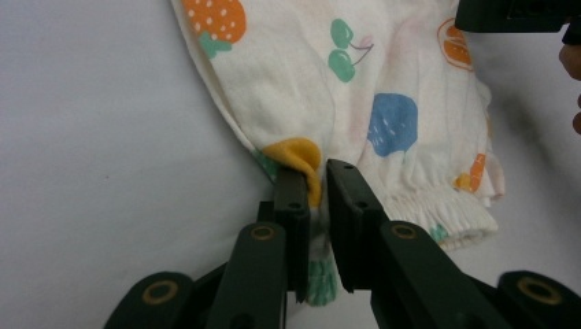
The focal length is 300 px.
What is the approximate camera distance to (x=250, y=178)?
0.349 feet

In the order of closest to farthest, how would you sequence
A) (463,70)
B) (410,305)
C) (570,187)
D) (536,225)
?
(410,305)
(463,70)
(536,225)
(570,187)

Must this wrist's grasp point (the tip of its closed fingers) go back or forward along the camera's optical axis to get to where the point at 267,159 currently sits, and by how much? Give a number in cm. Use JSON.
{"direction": "back", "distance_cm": 2.1}

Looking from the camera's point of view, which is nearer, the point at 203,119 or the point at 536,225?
the point at 203,119

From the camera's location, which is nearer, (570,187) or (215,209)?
(215,209)

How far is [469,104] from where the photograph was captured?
0.459 ft

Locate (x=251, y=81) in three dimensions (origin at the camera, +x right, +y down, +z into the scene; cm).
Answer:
(-1.1, -2.5, 8.8)

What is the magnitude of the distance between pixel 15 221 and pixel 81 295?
0.99 inches

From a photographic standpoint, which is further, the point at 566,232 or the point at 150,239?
the point at 566,232

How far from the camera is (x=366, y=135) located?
4.42 inches

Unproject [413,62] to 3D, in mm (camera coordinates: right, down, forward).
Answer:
(55, -45, 132)

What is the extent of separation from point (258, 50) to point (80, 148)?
0.196ft

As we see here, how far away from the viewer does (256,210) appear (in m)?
0.105

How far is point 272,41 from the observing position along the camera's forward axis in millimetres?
107

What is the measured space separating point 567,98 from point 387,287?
308 mm

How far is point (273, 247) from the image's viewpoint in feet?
0.202

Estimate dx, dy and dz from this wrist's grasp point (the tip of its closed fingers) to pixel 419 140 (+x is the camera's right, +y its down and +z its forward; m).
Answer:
(0.042, -0.016, 0.008)

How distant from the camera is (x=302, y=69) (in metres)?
0.095

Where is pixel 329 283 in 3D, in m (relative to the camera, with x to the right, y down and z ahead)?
(0.012, 0.035, 0.086)

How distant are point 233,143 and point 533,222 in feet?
0.664

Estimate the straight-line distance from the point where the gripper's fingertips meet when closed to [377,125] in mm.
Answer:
33

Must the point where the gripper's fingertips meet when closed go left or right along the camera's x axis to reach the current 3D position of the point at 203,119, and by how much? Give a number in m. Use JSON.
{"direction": "left", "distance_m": 0.040}

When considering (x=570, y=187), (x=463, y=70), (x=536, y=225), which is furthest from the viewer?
(x=570, y=187)

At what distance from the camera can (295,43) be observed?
3.94 inches

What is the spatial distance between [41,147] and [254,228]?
0.064 metres

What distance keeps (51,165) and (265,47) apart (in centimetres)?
7.1

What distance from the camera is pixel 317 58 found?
107 mm
